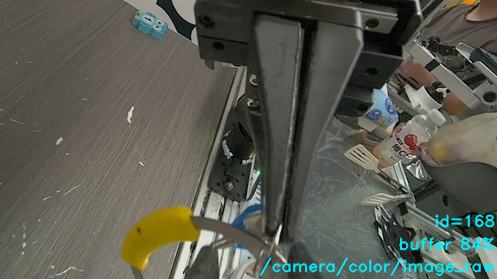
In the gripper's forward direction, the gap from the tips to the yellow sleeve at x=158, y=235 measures 0.018 metres.
